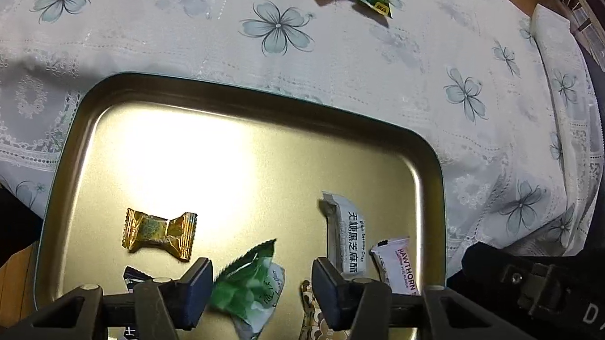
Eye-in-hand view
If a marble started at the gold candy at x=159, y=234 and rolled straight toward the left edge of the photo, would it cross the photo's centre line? no
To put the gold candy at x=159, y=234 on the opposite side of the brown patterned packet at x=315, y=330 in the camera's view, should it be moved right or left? right
